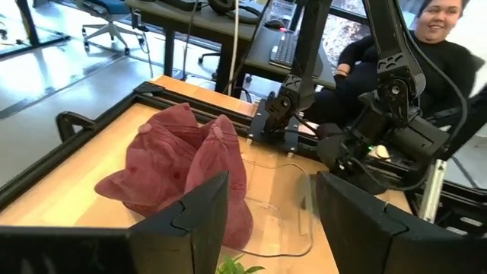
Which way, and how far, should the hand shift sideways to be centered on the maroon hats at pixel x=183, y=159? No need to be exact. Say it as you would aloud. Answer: ninety millimetres left
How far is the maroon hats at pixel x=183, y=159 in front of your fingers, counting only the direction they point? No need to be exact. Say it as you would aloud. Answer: one hundred eighty-seven millimetres
